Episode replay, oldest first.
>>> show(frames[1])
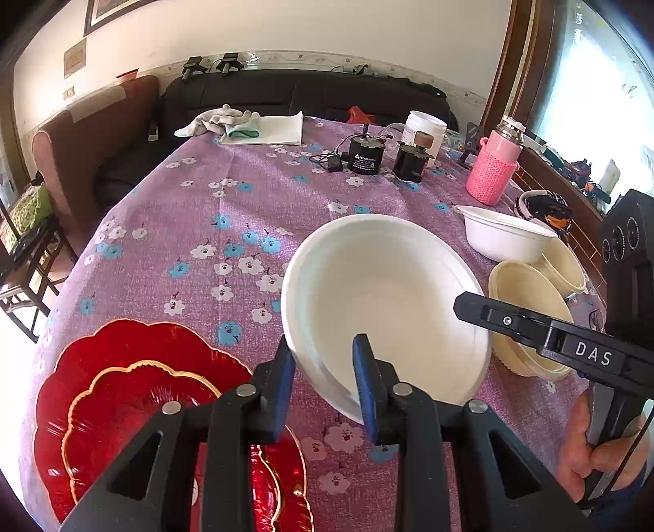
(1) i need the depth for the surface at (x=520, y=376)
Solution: roughly 7.4 inches
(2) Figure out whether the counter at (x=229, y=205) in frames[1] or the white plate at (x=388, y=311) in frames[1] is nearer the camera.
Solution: the white plate
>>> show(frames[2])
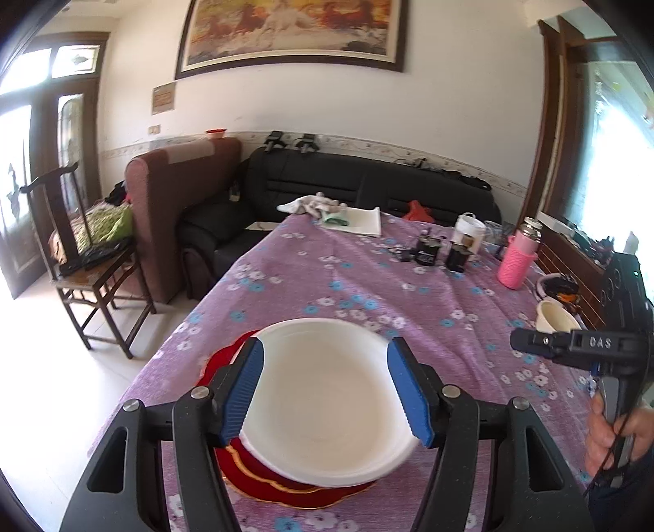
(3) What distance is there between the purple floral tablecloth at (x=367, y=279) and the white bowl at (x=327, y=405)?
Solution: roughly 12.6 inches
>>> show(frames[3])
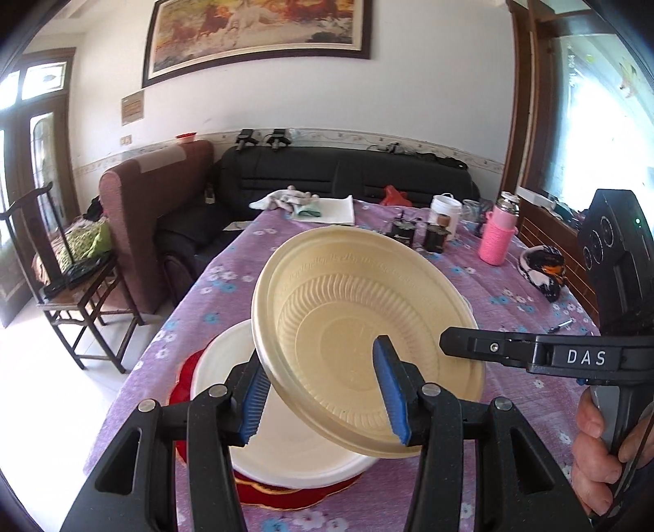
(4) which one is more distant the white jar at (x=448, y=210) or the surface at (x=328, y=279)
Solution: the white jar at (x=448, y=210)
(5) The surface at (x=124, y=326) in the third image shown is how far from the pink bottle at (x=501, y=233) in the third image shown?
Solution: roughly 73.5 inches
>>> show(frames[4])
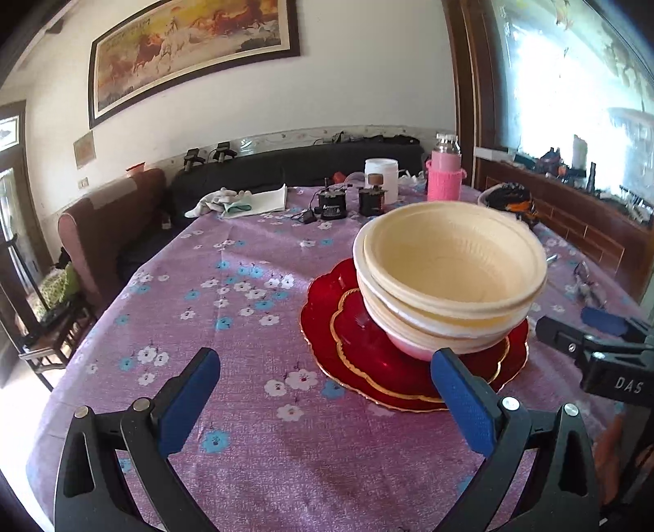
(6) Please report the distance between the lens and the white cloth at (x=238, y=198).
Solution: roughly 25.8 inches
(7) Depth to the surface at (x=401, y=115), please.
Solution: roughly 61.4 inches
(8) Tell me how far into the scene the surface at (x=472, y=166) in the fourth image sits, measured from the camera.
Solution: roughly 57.3 inches
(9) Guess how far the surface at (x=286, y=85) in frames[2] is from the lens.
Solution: roughly 57.5 inches
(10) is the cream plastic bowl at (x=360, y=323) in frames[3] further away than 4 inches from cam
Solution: yes
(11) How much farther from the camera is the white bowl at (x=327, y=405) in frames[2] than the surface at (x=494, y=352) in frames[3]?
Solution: 3.0 inches
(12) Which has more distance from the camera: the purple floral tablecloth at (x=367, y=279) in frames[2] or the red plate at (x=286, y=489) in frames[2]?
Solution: the purple floral tablecloth
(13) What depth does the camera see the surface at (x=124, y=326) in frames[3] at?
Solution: roughly 46.4 inches
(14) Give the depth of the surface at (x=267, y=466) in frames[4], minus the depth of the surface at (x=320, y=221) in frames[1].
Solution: -6.5 inches
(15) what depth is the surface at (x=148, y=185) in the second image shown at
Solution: roughly 37.0 inches
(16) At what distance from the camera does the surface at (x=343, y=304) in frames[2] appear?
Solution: roughly 16.5 inches
